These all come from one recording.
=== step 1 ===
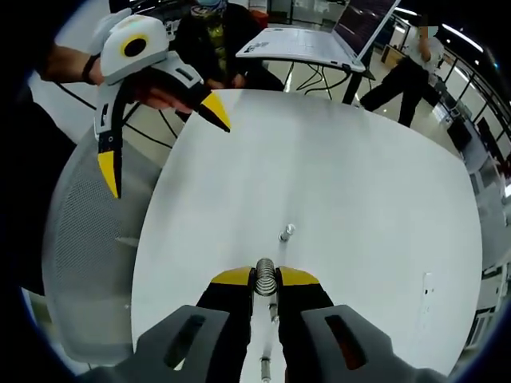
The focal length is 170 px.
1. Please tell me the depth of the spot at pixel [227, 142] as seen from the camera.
about 0.317 m
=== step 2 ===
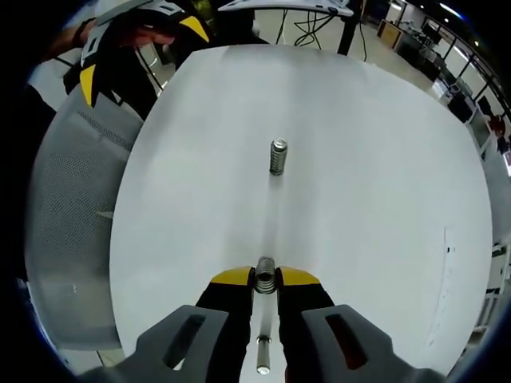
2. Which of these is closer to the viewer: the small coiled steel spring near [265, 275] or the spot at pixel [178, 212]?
the small coiled steel spring near [265, 275]
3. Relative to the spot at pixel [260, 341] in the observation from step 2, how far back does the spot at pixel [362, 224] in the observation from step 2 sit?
about 0.039 m
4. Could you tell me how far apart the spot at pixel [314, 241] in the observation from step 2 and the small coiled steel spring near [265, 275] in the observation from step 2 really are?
about 0.084 m
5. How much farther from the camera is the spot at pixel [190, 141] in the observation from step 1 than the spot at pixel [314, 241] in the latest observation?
0.145 m
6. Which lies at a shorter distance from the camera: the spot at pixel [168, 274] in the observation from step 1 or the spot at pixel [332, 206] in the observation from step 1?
the spot at pixel [168, 274] in the observation from step 1
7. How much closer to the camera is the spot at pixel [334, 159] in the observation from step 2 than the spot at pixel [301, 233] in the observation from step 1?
0.044 m
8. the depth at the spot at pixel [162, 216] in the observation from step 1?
about 0.253 m
